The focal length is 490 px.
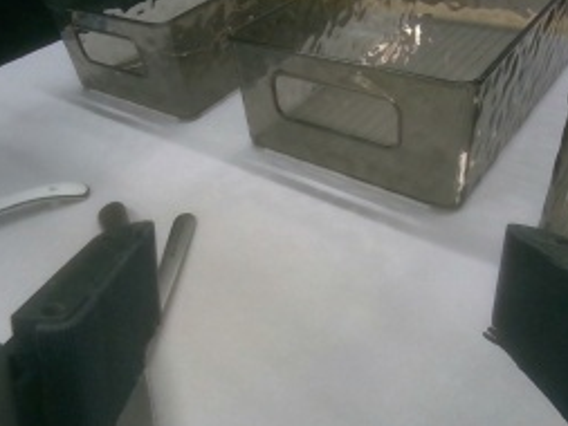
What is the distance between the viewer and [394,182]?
0.903 feet

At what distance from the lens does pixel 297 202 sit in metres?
0.287

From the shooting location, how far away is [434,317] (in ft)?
0.711

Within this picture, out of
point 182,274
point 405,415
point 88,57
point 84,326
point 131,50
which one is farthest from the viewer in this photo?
point 88,57

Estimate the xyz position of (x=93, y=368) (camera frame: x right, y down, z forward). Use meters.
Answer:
(-0.027, 0.022, 0.068)

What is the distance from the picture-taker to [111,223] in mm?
289

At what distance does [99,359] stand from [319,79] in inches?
8.58

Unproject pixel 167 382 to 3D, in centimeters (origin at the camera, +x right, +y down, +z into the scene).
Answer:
(-5.0, 7.3, 20.8)

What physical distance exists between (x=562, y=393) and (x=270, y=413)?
131 millimetres

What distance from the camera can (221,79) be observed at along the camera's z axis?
38.3 cm

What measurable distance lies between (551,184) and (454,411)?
111 millimetres

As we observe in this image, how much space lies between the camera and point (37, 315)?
2.54 inches

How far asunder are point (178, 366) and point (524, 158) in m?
0.230

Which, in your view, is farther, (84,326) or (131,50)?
(131,50)

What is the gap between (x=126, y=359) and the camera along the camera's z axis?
7.9 cm

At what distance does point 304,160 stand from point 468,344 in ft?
0.512

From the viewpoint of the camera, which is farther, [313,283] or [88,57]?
[88,57]

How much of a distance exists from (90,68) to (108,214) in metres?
0.188

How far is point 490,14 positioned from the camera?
1.440 ft

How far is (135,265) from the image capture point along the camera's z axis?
8.3 centimetres

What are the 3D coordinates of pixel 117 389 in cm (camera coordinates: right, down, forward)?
(-2.6, 2.8, 7.6)

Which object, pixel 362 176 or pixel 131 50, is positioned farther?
pixel 131 50

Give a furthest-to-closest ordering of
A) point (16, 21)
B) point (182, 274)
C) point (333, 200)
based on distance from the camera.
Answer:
point (16, 21) > point (333, 200) > point (182, 274)
